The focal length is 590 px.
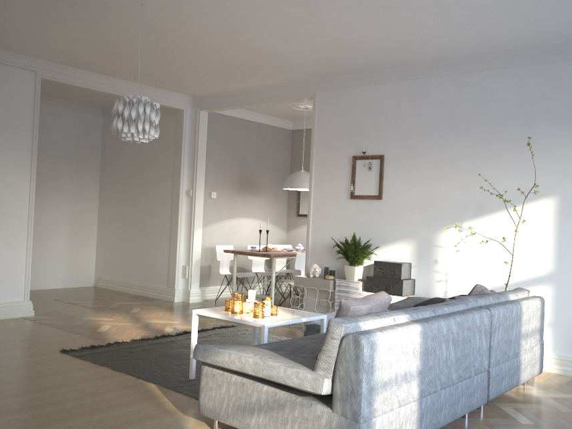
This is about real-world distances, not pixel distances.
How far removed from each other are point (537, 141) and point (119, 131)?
139 inches

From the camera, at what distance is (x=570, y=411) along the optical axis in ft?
12.9

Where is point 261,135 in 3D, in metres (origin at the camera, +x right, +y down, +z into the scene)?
(-0.38, -1.24, 9.27)

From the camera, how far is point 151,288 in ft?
27.5

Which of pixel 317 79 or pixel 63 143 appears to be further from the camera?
pixel 63 143

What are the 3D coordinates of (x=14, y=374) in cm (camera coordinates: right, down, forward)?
(-193, 114, 427)

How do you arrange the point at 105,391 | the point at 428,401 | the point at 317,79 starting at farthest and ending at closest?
the point at 317,79 > the point at 105,391 > the point at 428,401

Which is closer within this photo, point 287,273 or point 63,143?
point 63,143

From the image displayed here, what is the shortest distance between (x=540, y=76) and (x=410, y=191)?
5.22ft

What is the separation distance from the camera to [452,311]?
3.53 meters

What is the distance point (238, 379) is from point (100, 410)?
1.02m

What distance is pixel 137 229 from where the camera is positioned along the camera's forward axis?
8696 mm

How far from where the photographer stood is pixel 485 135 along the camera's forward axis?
18.0ft

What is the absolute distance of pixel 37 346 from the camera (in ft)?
16.9

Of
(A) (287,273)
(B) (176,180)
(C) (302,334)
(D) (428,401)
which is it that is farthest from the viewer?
(A) (287,273)

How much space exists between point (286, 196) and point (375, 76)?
151 inches

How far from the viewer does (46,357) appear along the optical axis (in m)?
4.78

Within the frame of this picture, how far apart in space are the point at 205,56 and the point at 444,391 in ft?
13.5

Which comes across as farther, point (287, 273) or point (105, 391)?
point (287, 273)

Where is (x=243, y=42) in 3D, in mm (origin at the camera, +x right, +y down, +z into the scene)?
(-385, -1572, 5440)

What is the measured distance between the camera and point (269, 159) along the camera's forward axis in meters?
9.42

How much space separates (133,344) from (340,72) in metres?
3.45

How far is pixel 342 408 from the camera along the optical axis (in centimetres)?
267
